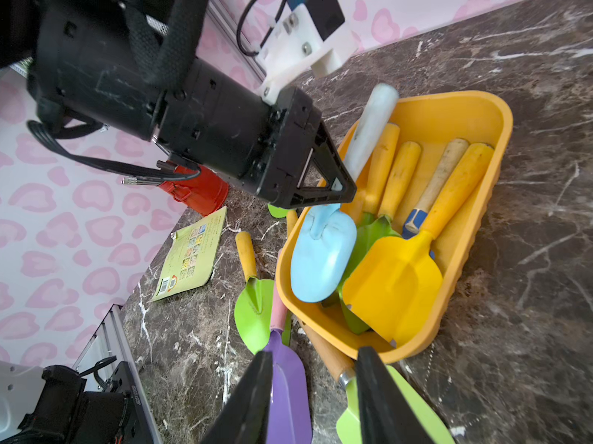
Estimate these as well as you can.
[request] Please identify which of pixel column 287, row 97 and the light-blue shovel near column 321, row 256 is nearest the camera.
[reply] Going with pixel column 287, row 97.
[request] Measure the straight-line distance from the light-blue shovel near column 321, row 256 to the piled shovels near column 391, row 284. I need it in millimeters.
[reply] Somewhere around 67 millimeters.
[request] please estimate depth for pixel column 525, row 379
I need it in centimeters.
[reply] Its depth is about 16.5 centimeters.
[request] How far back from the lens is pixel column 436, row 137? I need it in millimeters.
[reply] 277 millimeters, roughly.
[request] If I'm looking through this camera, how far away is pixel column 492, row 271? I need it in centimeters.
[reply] Estimated at 20.5 centimeters.
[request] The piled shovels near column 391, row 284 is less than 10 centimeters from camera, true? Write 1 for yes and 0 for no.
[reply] 0
